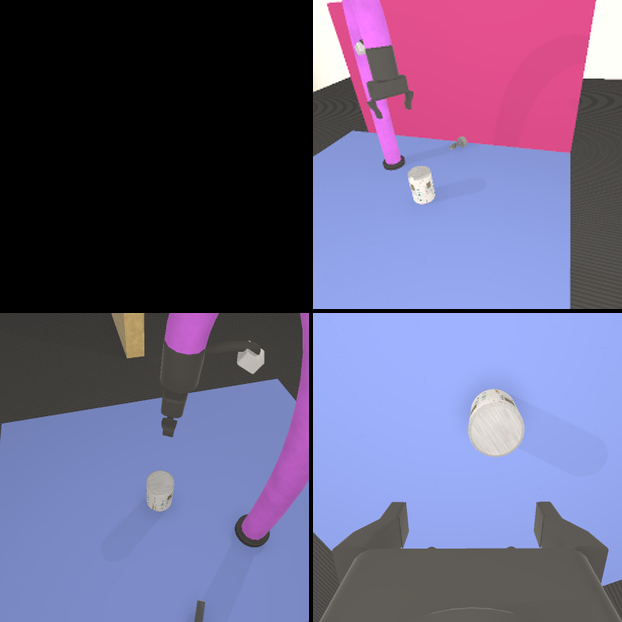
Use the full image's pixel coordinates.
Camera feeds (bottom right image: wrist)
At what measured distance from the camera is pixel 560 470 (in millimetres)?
504

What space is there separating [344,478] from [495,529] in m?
0.31

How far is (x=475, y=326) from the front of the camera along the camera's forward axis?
0.41 meters

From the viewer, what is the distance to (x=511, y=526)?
56.1cm

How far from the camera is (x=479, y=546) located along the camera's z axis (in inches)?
23.07

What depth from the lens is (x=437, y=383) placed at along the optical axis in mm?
451

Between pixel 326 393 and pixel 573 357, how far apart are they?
1.294 feet

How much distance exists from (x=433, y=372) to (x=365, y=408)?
12.9 centimetres

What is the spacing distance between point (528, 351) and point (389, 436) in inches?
10.49

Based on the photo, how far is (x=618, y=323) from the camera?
402 mm

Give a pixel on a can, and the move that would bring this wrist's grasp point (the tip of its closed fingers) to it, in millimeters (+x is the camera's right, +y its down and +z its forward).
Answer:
[495,424], offset (33, -86, 187)

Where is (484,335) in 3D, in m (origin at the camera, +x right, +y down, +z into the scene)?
(0.025, -0.196, 0.418)

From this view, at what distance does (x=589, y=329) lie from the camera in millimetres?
407

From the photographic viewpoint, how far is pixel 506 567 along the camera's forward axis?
0.345 ft

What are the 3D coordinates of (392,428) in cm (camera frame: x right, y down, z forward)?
(-12.9, -6.6, 48.6)
